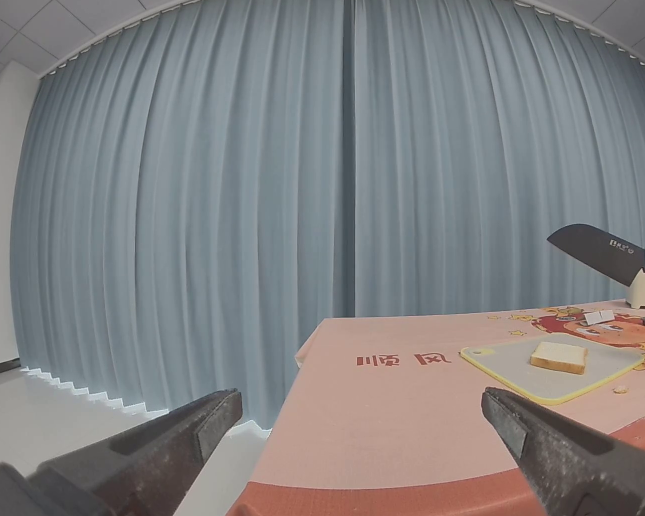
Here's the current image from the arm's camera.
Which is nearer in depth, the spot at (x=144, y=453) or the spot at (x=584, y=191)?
the spot at (x=144, y=453)
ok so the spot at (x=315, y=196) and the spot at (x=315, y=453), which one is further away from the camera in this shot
the spot at (x=315, y=196)
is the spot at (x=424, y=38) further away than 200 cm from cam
no
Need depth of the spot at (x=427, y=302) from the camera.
about 116.3 cm
